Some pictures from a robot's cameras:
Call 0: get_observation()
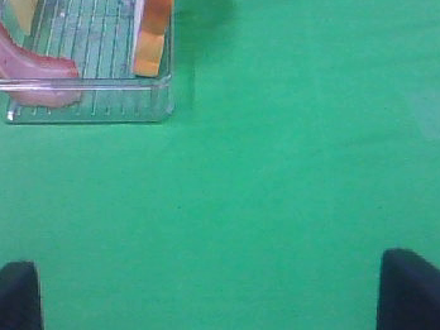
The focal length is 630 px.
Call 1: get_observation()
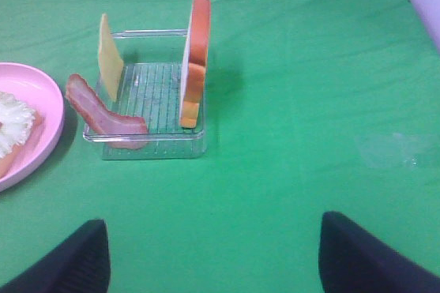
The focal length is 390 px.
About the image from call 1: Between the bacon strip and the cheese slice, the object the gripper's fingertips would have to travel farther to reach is the cheese slice.
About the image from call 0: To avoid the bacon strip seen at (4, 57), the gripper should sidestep right.
